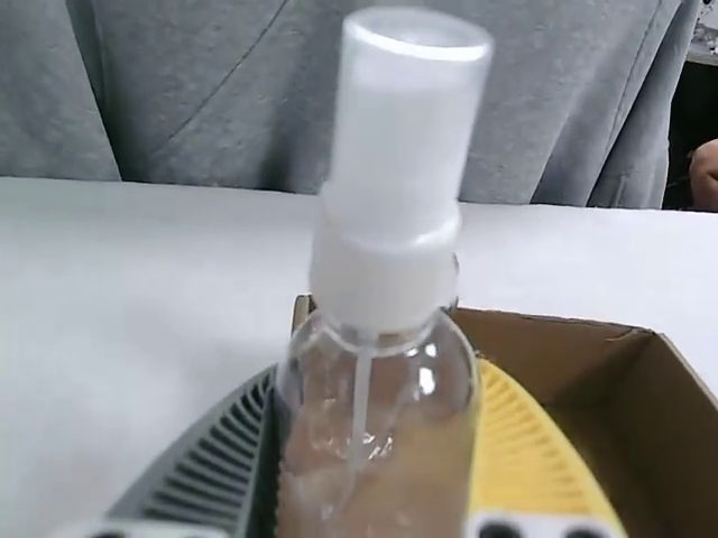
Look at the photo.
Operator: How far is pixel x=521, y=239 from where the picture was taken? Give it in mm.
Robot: 419
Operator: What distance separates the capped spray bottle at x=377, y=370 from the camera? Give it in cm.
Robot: 9.3
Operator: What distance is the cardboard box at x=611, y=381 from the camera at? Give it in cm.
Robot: 24.5
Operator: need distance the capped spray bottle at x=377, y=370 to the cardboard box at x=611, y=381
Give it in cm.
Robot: 19.6
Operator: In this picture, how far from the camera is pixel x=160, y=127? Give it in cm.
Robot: 38.5
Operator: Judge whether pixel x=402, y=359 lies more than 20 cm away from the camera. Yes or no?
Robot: no
